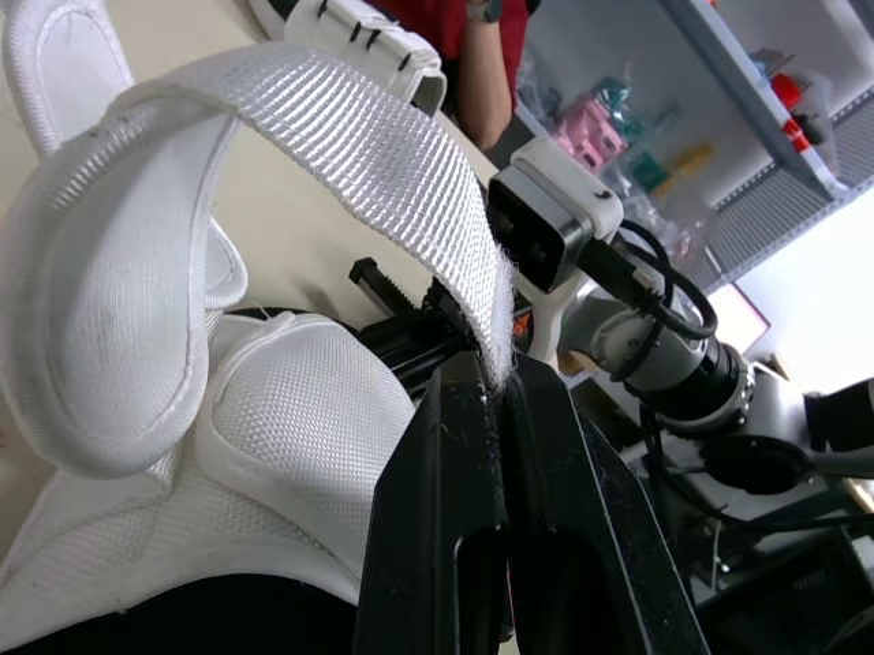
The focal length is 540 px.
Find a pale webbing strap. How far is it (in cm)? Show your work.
Location: (384, 157)
Edges: (190, 64), (510, 283)
Size in pixels = √((510 - 190)² + (283 - 64)²) = 388 px
Real size ≈ 5.2 cm
Distance from the camera = focal length × real size / size in pixels = 540 × 5.2 / 388 = 7.2 cm
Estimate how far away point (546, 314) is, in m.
0.233
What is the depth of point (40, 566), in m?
0.101
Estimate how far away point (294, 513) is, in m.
0.108
